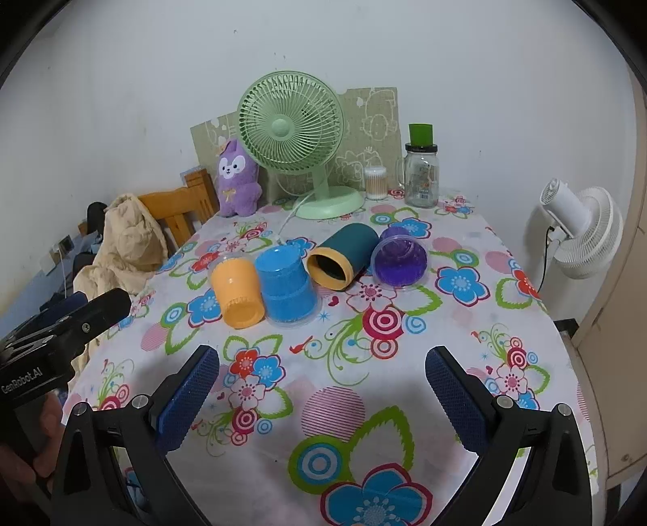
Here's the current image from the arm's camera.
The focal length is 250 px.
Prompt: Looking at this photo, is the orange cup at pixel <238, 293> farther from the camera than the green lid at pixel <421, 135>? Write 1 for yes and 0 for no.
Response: 0

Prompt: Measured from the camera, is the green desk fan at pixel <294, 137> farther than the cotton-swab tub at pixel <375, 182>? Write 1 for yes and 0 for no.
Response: 0

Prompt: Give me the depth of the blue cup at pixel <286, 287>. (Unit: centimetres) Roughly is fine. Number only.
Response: 28

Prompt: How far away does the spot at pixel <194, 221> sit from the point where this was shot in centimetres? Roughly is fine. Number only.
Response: 79

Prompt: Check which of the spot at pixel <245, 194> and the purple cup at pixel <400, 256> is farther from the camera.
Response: spot at pixel <245, 194>

